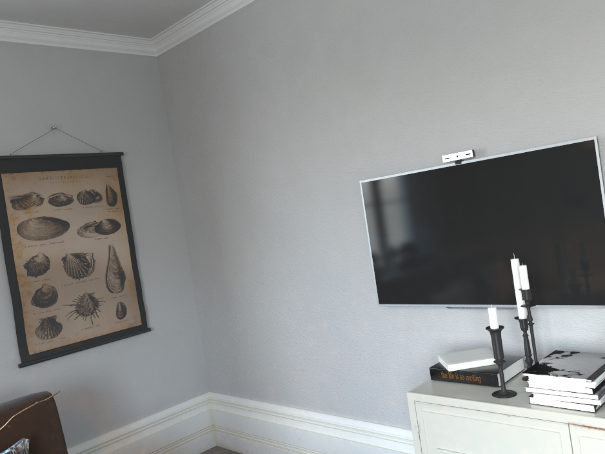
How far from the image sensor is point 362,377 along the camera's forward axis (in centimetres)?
293

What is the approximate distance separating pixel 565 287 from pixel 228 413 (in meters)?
2.37

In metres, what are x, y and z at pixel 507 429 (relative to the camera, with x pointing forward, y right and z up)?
(1.83, 0.66, -0.65)

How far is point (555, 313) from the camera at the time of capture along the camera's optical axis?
7.21 ft

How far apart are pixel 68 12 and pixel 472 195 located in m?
2.37

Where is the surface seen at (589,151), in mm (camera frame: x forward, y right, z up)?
(2008, 1006, 266)

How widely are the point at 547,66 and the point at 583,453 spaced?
133 centimetres

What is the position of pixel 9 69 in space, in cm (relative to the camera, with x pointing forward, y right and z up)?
(317, -163, 87)

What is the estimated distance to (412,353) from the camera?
269cm

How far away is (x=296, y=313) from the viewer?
3.21 m

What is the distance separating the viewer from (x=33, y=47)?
328cm

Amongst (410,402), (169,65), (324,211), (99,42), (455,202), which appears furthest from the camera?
(169,65)

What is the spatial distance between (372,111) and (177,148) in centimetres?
163

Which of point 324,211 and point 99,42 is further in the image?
point 99,42

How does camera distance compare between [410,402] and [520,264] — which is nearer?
[410,402]

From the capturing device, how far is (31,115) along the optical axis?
324cm

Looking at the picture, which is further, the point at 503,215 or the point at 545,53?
the point at 503,215

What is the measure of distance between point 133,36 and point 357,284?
2.16 m

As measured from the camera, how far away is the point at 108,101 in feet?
11.7

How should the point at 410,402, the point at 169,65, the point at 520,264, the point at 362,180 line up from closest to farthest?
the point at 410,402
the point at 520,264
the point at 362,180
the point at 169,65

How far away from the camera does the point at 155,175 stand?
376 centimetres

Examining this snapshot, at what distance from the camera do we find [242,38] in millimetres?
3243

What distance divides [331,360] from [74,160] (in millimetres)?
1869
